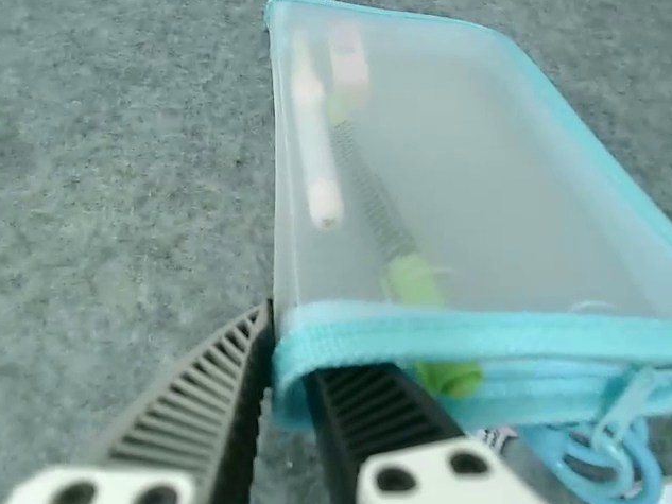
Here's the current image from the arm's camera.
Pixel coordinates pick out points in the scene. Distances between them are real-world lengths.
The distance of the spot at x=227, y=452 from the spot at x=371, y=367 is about 3.3 cm.
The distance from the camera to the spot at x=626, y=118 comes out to 28.5 cm.
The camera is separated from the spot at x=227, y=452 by 8.1 cm.
